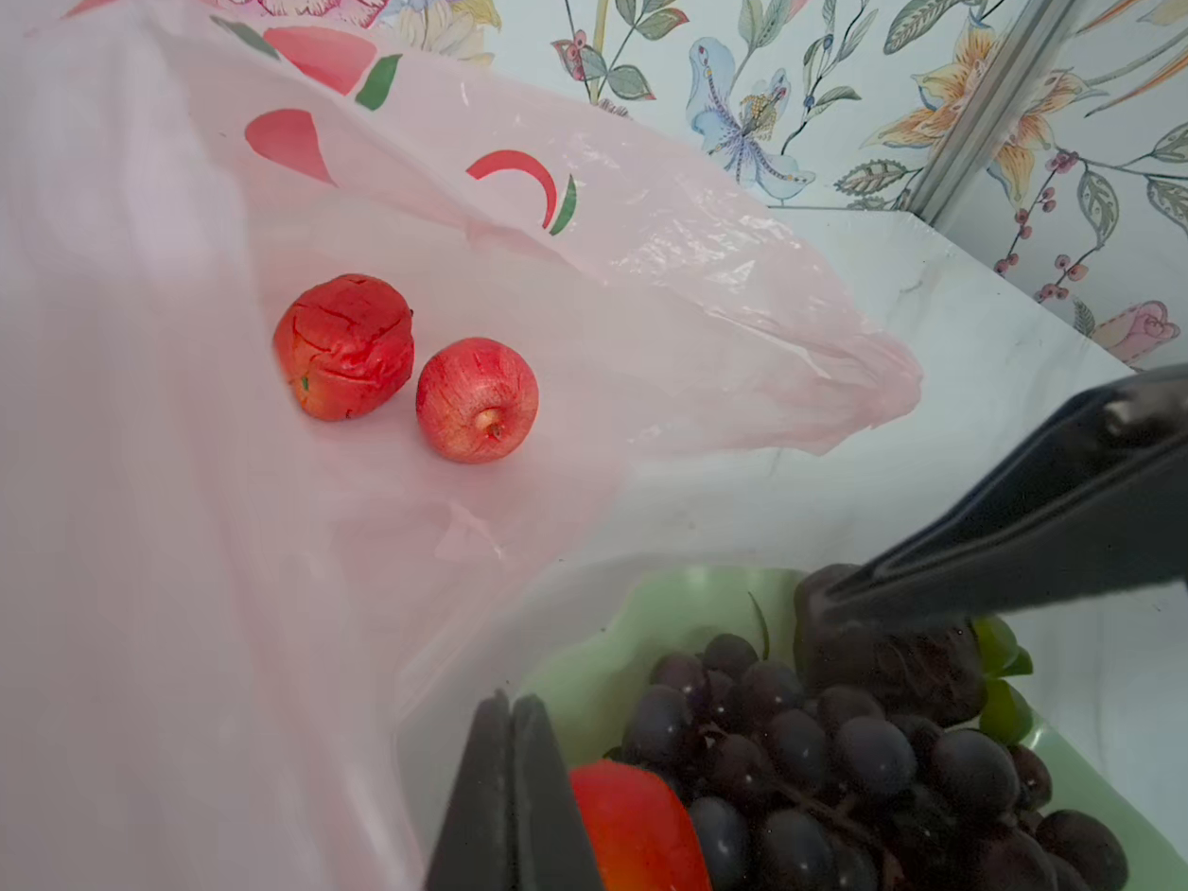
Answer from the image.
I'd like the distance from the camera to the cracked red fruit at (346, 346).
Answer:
30.7 centimetres
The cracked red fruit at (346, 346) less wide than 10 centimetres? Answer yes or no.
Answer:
Yes
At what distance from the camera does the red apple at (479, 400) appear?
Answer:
30.2 centimetres
